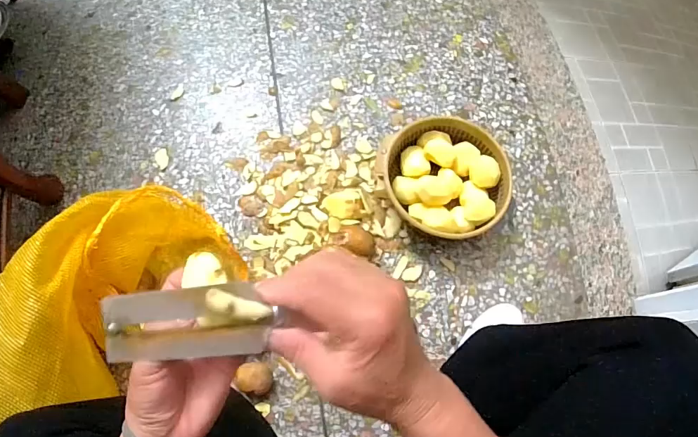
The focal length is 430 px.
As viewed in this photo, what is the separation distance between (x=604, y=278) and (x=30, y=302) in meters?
0.914

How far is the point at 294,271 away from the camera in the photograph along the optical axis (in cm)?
24.6

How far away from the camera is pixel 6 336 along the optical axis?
0.388m

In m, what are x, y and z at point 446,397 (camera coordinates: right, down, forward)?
(0.063, 0.111, 0.251)

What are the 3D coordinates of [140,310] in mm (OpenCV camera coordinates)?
(-103, 43, 192)

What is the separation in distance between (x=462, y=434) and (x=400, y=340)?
0.082 m

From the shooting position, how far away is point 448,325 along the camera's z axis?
26.55 inches

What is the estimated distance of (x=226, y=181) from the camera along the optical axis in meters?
0.749

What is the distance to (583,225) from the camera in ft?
2.393

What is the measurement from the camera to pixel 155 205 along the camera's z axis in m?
0.611

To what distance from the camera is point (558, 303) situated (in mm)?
684

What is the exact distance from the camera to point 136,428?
235 millimetres

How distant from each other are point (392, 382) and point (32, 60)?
1.205m

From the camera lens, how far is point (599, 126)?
0.832 meters

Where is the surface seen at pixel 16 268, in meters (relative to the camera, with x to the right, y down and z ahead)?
(-0.438, 0.045, 0.443)
